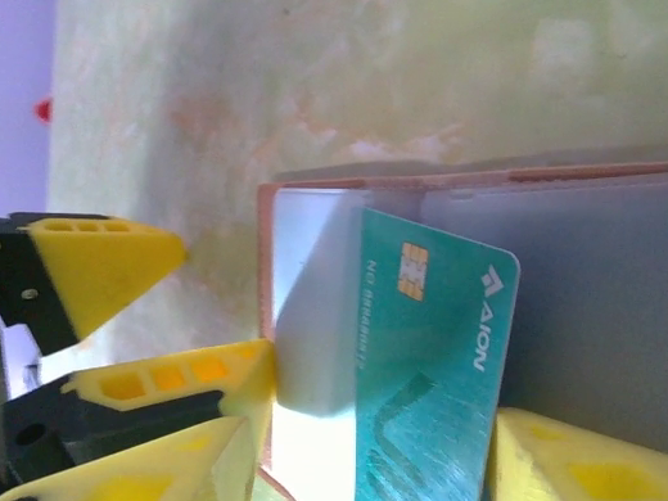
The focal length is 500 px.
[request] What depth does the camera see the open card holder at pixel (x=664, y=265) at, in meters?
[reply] around 0.081 meters
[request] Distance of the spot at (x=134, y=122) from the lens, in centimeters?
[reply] around 31.7 centimeters
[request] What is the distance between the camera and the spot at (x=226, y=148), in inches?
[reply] around 8.4 inches
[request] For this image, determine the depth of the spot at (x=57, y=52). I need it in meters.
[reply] around 0.535 meters
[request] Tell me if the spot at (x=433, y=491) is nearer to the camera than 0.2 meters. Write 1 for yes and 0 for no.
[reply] 1
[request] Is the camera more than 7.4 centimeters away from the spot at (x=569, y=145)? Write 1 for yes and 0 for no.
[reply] 1
